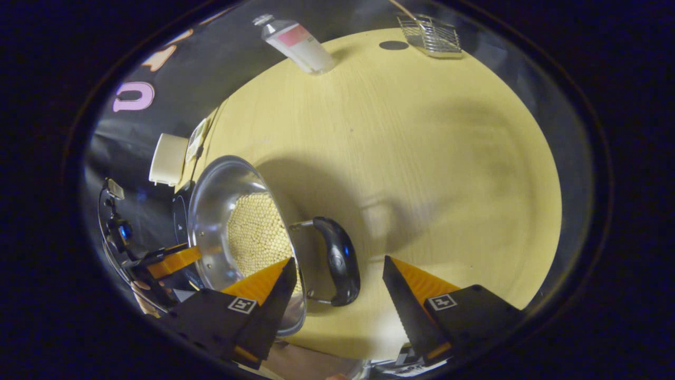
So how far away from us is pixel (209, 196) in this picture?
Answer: The depth is 23cm.
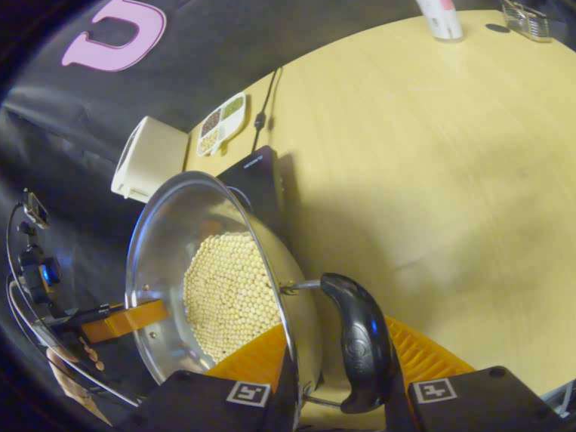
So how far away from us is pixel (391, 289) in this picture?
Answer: The depth is 23cm.
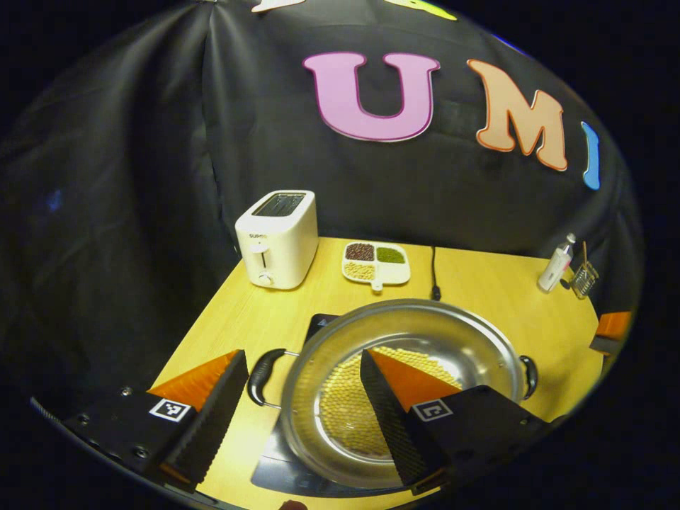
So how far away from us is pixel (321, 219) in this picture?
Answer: The depth is 62cm.
